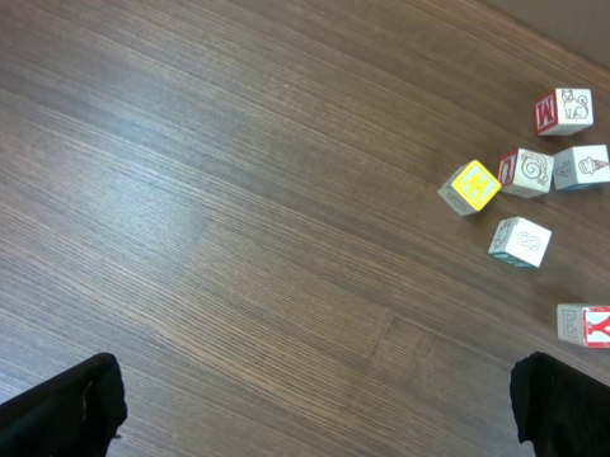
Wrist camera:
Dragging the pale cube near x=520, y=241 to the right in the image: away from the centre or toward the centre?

Away from the centre

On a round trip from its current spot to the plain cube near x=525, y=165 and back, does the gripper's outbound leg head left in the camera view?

No

